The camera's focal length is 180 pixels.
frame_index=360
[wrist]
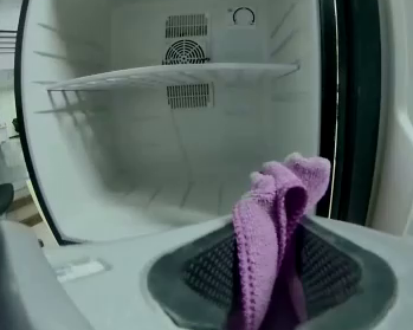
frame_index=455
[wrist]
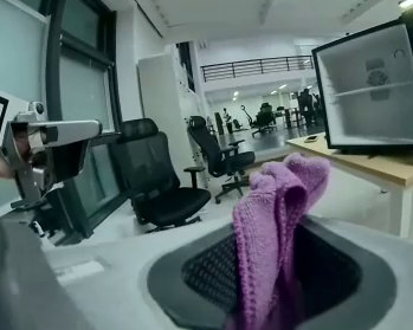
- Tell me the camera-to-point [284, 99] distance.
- About 3935 millimetres.
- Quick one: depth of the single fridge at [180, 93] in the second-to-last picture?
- Somewhere near 368 millimetres.
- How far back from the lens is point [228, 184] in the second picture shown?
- Point [228, 184] in the second picture shown sits about 2450 millimetres away.
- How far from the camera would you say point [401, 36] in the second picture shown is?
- It's 236 millimetres away.
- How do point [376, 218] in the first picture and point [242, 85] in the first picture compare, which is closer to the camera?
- Point [376, 218] in the first picture, I think.
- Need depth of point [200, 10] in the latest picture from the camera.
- I'd estimate 2328 millimetres.
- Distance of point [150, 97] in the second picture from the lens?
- About 1955 millimetres from the camera.
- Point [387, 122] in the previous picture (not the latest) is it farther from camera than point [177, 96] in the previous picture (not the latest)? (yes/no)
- no
